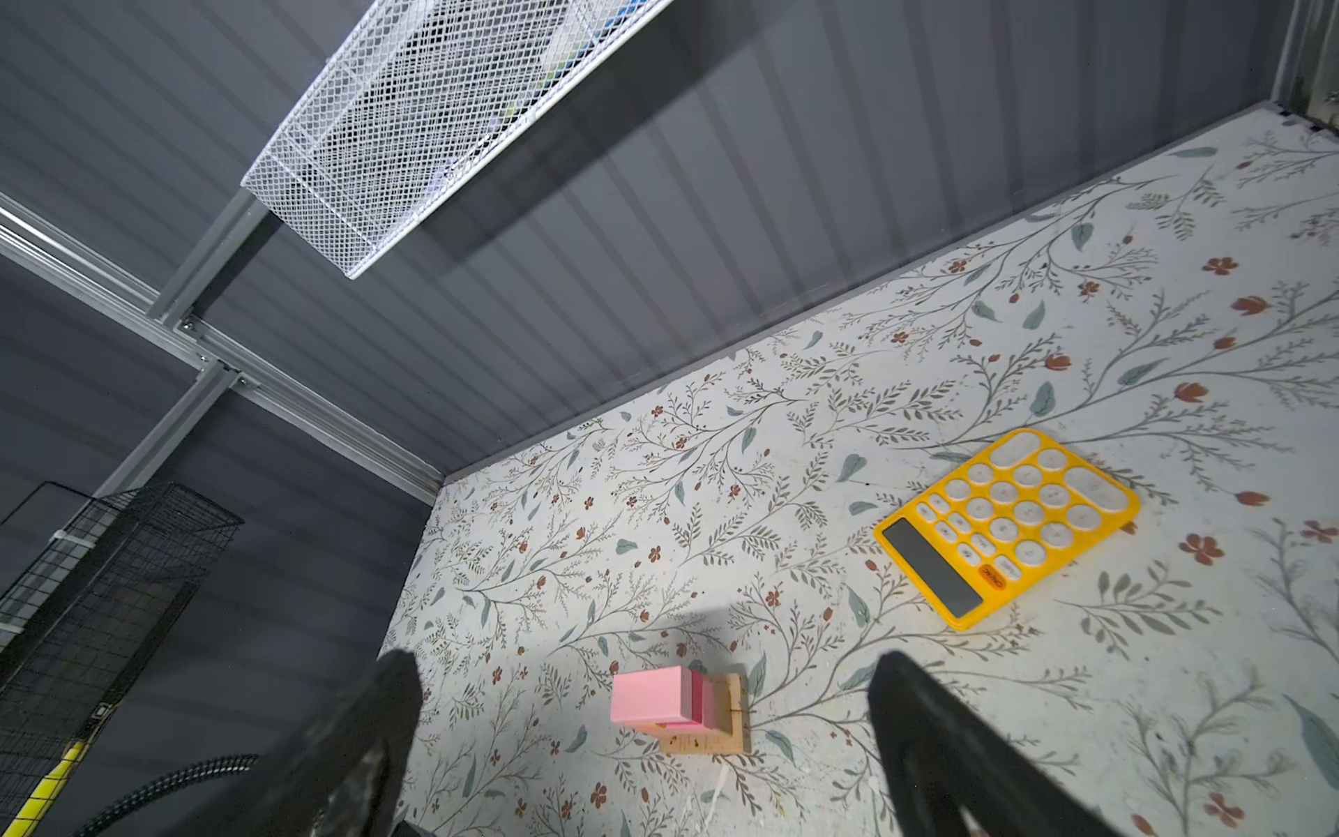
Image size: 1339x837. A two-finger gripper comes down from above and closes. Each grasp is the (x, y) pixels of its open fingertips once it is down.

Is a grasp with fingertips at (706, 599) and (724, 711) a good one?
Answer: No

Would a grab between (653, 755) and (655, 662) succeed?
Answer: Yes

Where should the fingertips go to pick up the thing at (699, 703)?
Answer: [[665, 764], [670, 654]]

